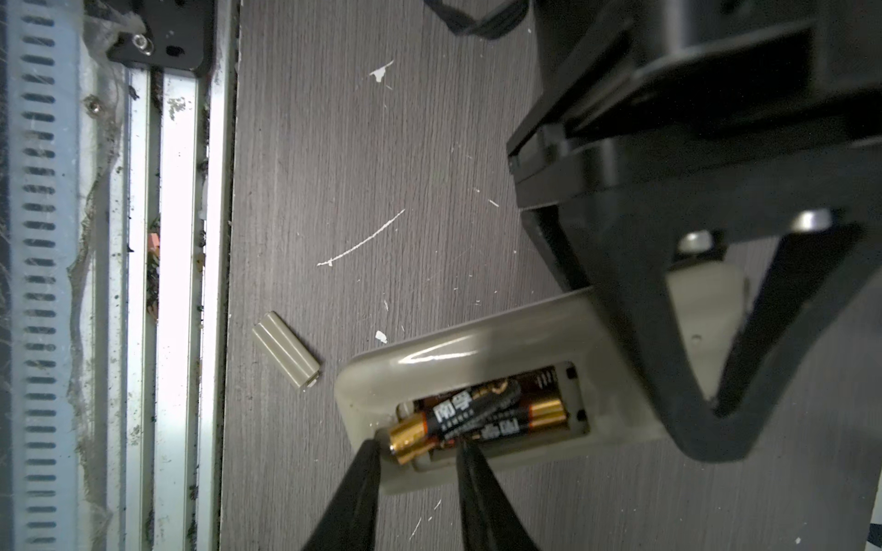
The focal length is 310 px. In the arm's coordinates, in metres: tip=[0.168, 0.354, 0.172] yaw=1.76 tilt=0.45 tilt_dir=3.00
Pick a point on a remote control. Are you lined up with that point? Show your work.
Remote control: at (476, 347)
Going straight down, the gripper lands at: (417, 454)
Offset right in the image: about 0.017 m
Offset up in the image: about 0.031 m
Image right, in the arm's axes = (cos(yaw), sin(yaw)) = (cos(1.76), sin(1.76)) = (-0.188, 0.982)
Image up, in the arm's axes = (-sin(yaw), cos(yaw)) = (-0.982, -0.188)
Move = offset right * image right + offset up * image up = 0.017 * (-0.188, 0.982) + 0.031 * (-0.982, -0.188) = (-0.034, 0.011) m
Target = tip + move = (0.168, 0.354) + (-0.034, 0.011) = (0.134, 0.365) m
Length of the move = sqrt((-0.034)^2 + 0.011^2) = 0.036 m
Lined up (within 0.02 m)? 0.036 >= 0.02, so no
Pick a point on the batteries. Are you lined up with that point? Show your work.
Batteries: at (458, 414)
Going straight down, the gripper lands at: (417, 454)
Offset right in the image: about 0.011 m
Offset up in the image: about 0.012 m
Image right, in the arm's axes = (cos(yaw), sin(yaw)) = (cos(1.76), sin(1.76)) = (-0.188, 0.982)
Image up, in the arm's axes = (-sin(yaw), cos(yaw)) = (-0.982, -0.188)
Move = offset right * image right + offset up * image up = 0.011 * (-0.188, 0.982) + 0.012 * (-0.982, -0.188) = (-0.014, 0.009) m
Target = tip + move = (0.168, 0.354) + (-0.014, 0.009) = (0.154, 0.363) m
Length of the move = sqrt((-0.014)^2 + 0.009^2) = 0.017 m
Lined up (within 0.02 m)? 0.017 < 0.02, so yes
